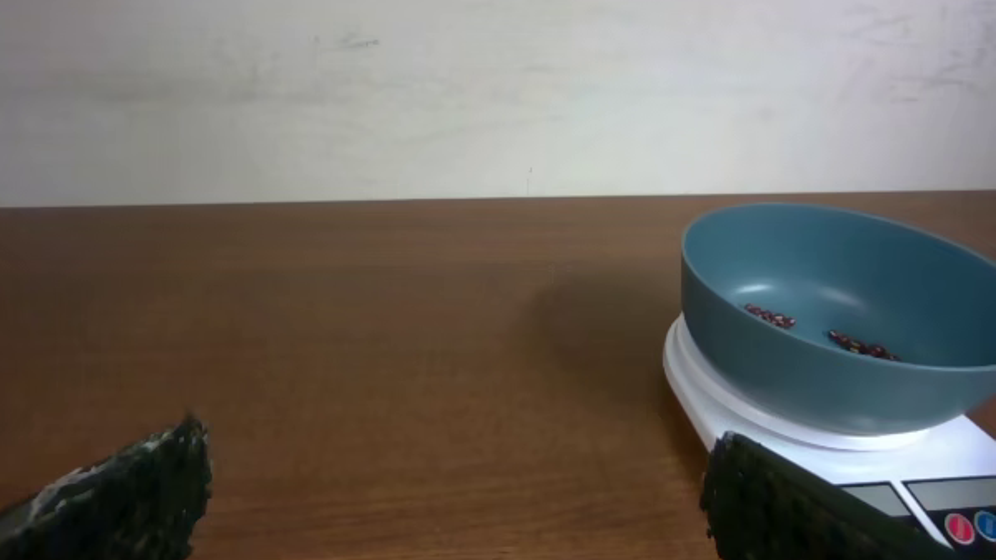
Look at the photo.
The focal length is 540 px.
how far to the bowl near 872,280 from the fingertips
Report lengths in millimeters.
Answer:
367 mm
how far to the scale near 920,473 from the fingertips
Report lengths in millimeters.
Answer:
302 mm
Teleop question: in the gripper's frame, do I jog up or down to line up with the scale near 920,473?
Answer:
down
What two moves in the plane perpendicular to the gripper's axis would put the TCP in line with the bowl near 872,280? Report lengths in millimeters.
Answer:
right: 265 mm, down: 88 mm
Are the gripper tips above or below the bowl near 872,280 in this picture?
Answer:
below
